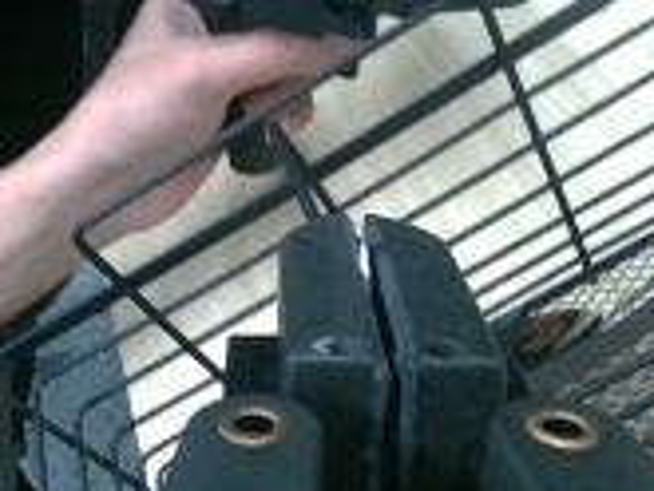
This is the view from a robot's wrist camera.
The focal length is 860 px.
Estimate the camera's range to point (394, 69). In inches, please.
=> Approximately 16.4in.
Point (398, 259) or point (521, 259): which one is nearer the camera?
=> The closer one is point (398, 259).
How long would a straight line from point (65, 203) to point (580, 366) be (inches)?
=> They're about 8.8in apart.
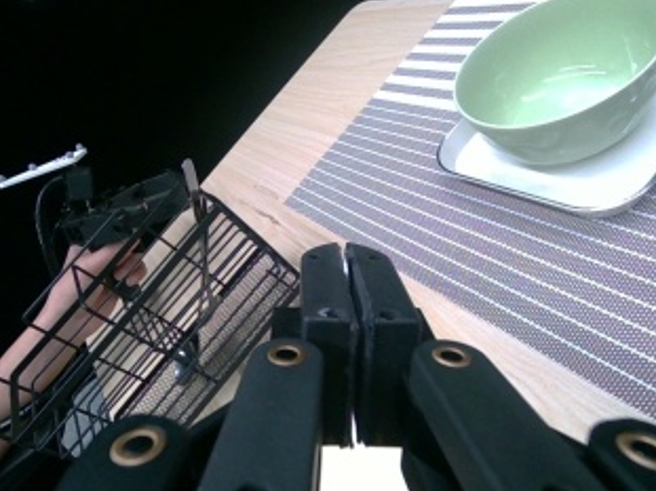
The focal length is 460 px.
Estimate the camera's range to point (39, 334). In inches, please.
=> Approximately 17.1in.
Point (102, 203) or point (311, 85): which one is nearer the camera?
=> The closer one is point (102, 203).
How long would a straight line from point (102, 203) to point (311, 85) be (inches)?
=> They're about 12.2in apart.
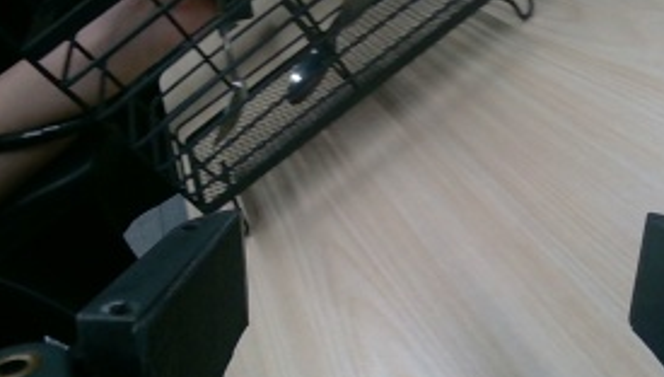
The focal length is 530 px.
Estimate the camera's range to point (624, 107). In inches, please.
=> Approximately 8.0in.
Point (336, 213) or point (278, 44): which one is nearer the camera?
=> The closer one is point (336, 213).
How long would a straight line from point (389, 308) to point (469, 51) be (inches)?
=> They're about 6.0in apart.
